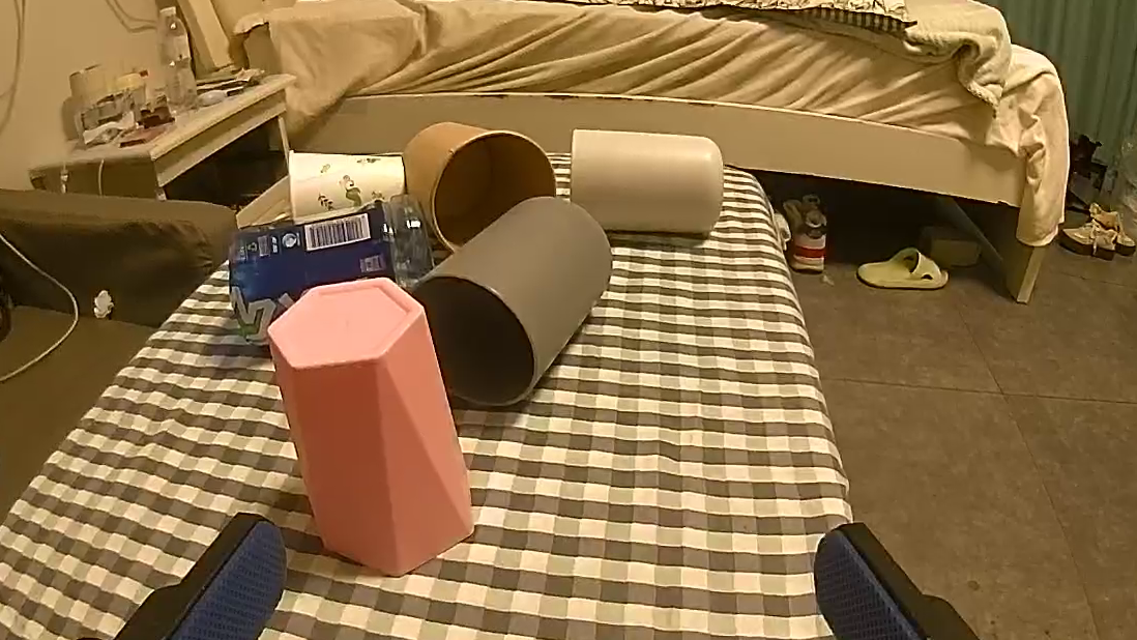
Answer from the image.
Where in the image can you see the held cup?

I can't spot any held cup.

At which pixel can you see the brown paper cup, and how far away, in centimeters?

<479, 181>, 45 cm

Find a pink faceted cup and give the pixel.

<373, 423>

Where in the image can you see a white cup?

<645, 181>

Point to the checkered table, then give the depth in centimeters.

<606, 624>, 21 cm

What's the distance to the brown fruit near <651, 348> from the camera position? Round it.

I don't see a brown fruit.

